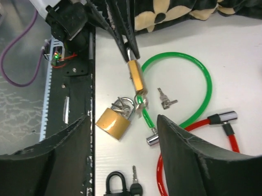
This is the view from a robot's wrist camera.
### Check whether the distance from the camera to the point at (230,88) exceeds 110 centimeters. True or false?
false

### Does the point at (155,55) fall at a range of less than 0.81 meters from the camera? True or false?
true

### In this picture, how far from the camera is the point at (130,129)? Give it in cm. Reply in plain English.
Looking through the camera, the point at (130,129) is about 41.8 centimeters away.

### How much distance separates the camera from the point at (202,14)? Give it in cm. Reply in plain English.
The camera is separated from the point at (202,14) by 50.6 centimeters.

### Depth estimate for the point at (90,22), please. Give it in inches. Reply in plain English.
The distance between the lens and the point at (90,22) is 19.9 inches.

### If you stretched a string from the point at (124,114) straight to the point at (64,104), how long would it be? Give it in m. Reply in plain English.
A straight line from the point at (124,114) to the point at (64,104) would be 0.156 meters long.

